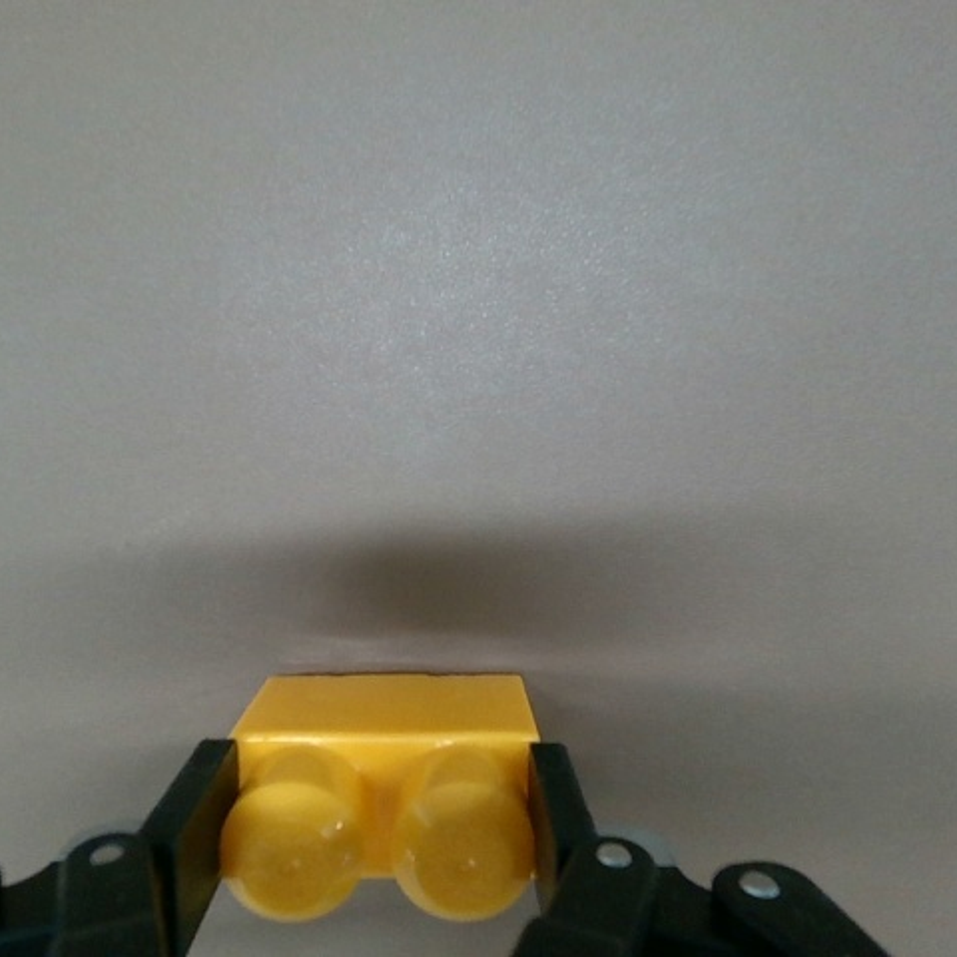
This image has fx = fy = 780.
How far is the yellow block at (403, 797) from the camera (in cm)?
14.0
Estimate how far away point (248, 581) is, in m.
0.191
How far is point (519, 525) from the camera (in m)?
0.188
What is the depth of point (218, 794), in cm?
14.2
